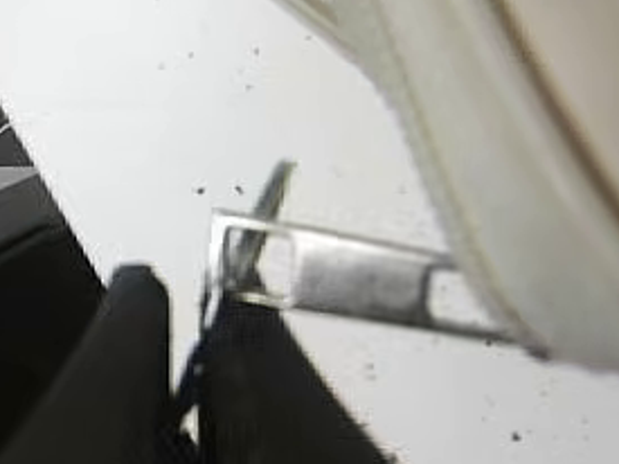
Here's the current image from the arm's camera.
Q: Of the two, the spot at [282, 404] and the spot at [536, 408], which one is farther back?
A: The spot at [536, 408]
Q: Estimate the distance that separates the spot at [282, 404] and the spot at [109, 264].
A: 5.9 inches
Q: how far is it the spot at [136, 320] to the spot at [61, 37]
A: 5.7 inches
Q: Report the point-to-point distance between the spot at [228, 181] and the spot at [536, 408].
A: 2.9 inches
